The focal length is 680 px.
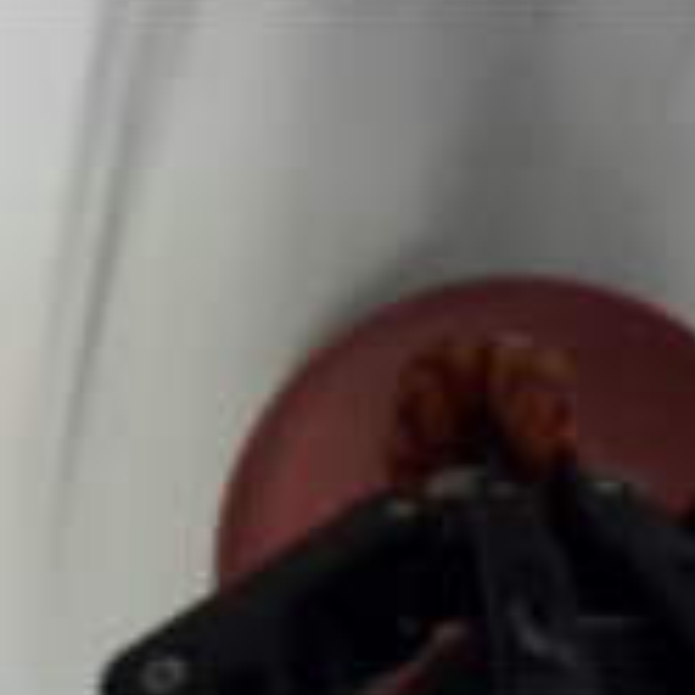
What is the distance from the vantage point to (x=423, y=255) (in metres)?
0.25

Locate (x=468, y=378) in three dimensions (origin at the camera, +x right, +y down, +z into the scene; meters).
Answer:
(0.028, 0.007, 0.153)

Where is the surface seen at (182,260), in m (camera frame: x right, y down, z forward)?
(-0.060, -0.032, 0.255)

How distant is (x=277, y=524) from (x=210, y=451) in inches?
1.99

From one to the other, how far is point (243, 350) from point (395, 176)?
0.09m

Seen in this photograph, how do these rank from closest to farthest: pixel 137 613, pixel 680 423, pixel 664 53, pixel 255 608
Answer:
pixel 255 608, pixel 680 423, pixel 664 53, pixel 137 613

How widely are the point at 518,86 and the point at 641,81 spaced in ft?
0.15

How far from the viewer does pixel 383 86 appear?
248 mm

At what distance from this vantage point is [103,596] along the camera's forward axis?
26.4 centimetres

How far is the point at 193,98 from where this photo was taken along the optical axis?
9.93 inches

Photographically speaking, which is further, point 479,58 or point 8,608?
point 8,608

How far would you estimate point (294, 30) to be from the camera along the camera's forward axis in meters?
0.25

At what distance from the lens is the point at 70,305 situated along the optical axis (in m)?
0.26

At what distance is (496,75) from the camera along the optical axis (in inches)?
9.65

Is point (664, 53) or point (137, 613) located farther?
point (137, 613)

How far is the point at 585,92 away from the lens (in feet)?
0.80

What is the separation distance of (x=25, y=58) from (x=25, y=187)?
46 mm

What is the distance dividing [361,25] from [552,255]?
109mm

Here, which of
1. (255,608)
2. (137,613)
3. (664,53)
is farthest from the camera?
(137,613)

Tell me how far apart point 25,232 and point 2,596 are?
0.14 m

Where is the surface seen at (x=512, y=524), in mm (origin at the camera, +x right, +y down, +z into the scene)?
(25, 26, 99)

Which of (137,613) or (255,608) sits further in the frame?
(137,613)

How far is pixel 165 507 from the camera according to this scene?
0.855 ft
